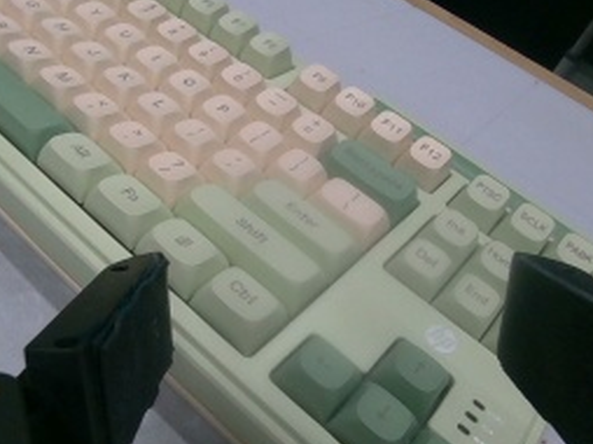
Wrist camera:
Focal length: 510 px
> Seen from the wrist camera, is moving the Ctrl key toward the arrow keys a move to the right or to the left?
right
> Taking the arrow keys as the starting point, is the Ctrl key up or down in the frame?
up
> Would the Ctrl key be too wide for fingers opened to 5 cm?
nope
